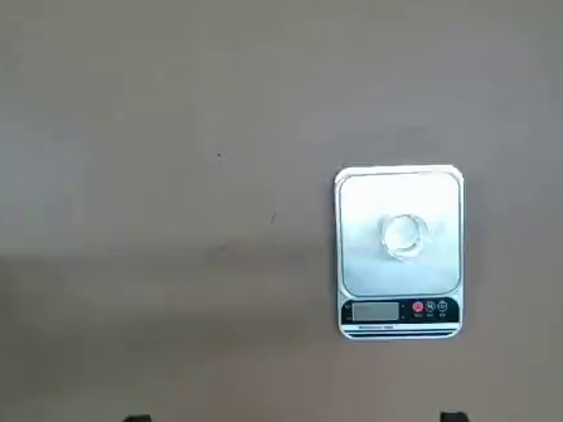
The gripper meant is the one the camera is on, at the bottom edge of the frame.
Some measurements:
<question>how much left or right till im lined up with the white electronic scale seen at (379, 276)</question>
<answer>The lateral move that lines the hand up with the white electronic scale seen at (379, 276) is 6.7 centimetres right.</answer>
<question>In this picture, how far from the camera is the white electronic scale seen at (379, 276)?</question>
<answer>The picture puts the white electronic scale seen at (379, 276) at a depth of 56.1 centimetres.</answer>
